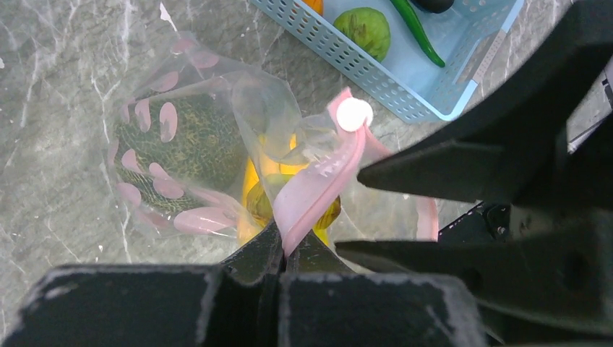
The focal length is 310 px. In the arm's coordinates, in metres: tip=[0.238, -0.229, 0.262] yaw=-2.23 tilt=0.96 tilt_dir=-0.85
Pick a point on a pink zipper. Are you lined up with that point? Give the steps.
Pink zipper: pixel (318, 184)
Where the gripper would land if lowered straight down: (247, 198)
Gap right in the image: about 0.003 m
Gap up in the image: about 0.012 m
Image right, in the arm's axes = (cos(yaw), sin(yaw)) = (cos(-2.23), sin(-2.23)) = (-0.612, -0.790)
Image up, in the arm's axes = (-sin(yaw), cos(yaw)) = (0.790, -0.612)
Move = gap right * image right + gap up * image up = 0.003 * (-0.612, -0.790) + 0.012 * (0.790, -0.612) = (0.008, -0.010) m
New position = tip + move = (0.238, -0.229) + (0.008, -0.010) = (0.246, -0.239) m
Length of the move = sqrt(0.008^2 + (-0.010)^2) = 0.013 m
Lined up (within 0.02 m)? 0.013 < 0.02, so yes
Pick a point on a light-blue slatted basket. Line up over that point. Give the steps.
Light-blue slatted basket: pixel (405, 94)
Where the gripper would land if lowered straight down: (247, 198)
Gap right in the image: about 0.172 m
Gap up in the image: about 0.124 m
Image right, in the arm's axes = (cos(yaw), sin(yaw)) = (cos(-2.23), sin(-2.23)) = (-0.612, -0.790)
Image up, in the arm's axes = (-sin(yaw), cos(yaw)) = (0.790, -0.612)
Move = gap right * image right + gap up * image up = 0.172 * (-0.612, -0.790) + 0.124 * (0.790, -0.612) = (-0.007, -0.212) m
New position = tip + move = (0.238, -0.229) + (-0.007, -0.212) = (0.231, -0.441) m
Length of the move = sqrt((-0.007)^2 + (-0.212)^2) = 0.212 m
Lined up to begin with (within 0.02 m)? 0.212 >= 0.02, so no
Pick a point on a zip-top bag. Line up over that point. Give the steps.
Zip-top bag: pixel (168, 119)
Where the gripper would land if lowered straight down: (247, 198)
Gap right in the image: about -0.095 m
Gap up in the image: about 0.091 m
Image right, in the arm's axes = (cos(yaw), sin(yaw)) = (cos(-2.23), sin(-2.23)) = (-0.612, -0.790)
Image up, in the arm's axes = (-sin(yaw), cos(yaw)) = (0.790, -0.612)
Move = gap right * image right + gap up * image up = -0.095 * (-0.612, -0.790) + 0.091 * (0.790, -0.612) = (0.130, 0.019) m
New position = tip + move = (0.238, -0.229) + (0.130, 0.019) = (0.368, -0.210) m
Length of the move = sqrt(0.130^2 + 0.019^2) = 0.131 m
Lined up to begin with (within 0.02 m)? 0.131 >= 0.02, so no
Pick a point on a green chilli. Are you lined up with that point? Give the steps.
Green chilli: pixel (419, 32)
Where the gripper would land if lowered straight down: (247, 198)
Gap right in the image: about 0.229 m
Gap up in the image: about 0.233 m
Image right, in the arm's axes = (cos(yaw), sin(yaw)) = (cos(-2.23), sin(-2.23)) = (-0.612, -0.790)
Image up, in the arm's axes = (-sin(yaw), cos(yaw)) = (0.790, -0.612)
Move = gap right * image right + gap up * image up = 0.229 * (-0.612, -0.790) + 0.233 * (0.790, -0.612) = (0.044, -0.324) m
New position = tip + move = (0.238, -0.229) + (0.044, -0.324) = (0.282, -0.553) m
Length of the move = sqrt(0.044^2 + (-0.324)^2) = 0.327 m
Lined up (within 0.02 m)? 0.327 >= 0.02, so no
